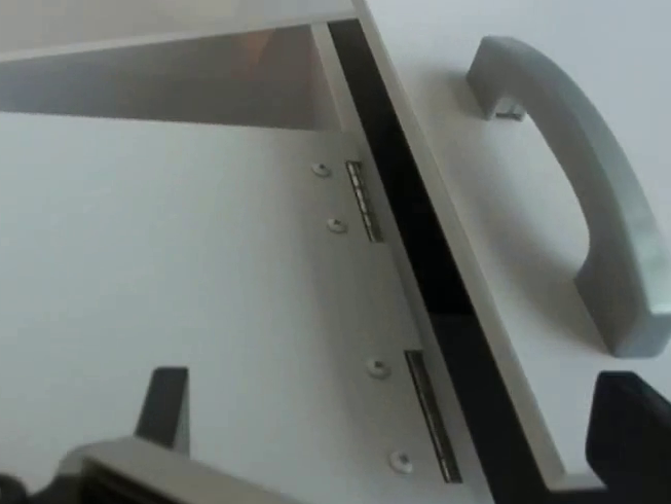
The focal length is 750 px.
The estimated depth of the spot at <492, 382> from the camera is twenty-four centimetres.
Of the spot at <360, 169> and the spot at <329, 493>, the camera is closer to the spot at <329, 493>.
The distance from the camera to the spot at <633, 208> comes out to twenty centimetres.
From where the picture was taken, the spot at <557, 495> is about twenty-two centimetres away.
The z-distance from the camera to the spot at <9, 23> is forty-three centimetres.
